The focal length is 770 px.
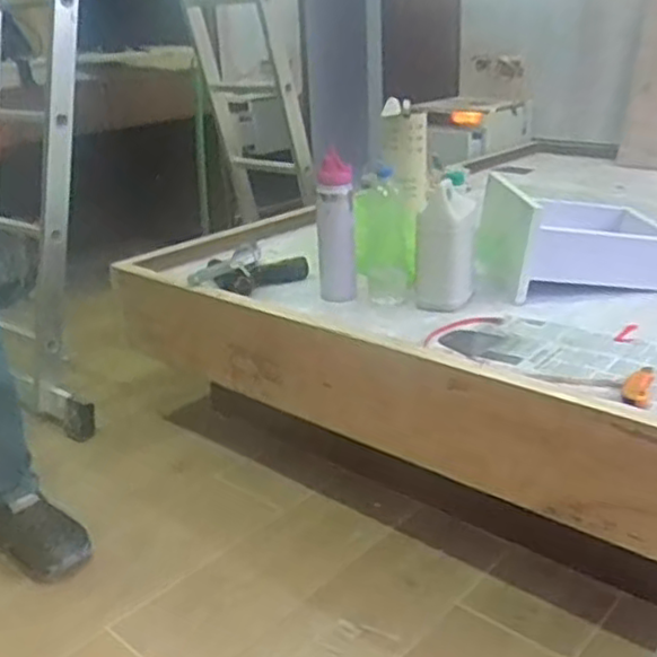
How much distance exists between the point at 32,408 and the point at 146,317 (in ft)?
1.410

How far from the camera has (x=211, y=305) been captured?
1.571 meters

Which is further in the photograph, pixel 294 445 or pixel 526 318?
pixel 294 445

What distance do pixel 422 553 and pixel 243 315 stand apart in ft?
1.837

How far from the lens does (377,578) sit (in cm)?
134.0

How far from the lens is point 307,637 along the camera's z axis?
4.047 feet

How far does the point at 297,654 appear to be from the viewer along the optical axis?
47.49 inches

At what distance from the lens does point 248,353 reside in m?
1.536

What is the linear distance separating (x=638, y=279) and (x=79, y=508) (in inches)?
47.90

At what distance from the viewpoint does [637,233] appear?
1.608m

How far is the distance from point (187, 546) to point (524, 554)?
62.2 cm

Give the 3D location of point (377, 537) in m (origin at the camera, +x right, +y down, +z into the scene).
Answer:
(0.092, 0.393, 1.450)

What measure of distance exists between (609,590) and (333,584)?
0.463 meters

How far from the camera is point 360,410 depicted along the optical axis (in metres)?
1.334

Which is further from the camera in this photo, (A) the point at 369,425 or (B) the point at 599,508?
(A) the point at 369,425

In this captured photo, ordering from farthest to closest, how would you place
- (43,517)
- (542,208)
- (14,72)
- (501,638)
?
(14,72) → (542,208) → (43,517) → (501,638)

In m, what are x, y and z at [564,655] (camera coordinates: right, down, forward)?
(0.356, 0.491, 1.159)

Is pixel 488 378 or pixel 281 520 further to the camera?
pixel 281 520

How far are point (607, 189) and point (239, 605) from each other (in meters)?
1.928

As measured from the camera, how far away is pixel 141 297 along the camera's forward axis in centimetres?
175.2

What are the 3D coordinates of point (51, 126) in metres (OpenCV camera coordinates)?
(-0.687, -0.500, 1.912)

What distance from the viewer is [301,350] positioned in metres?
1.412

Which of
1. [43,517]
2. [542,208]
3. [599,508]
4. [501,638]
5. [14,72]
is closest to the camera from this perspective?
[599,508]
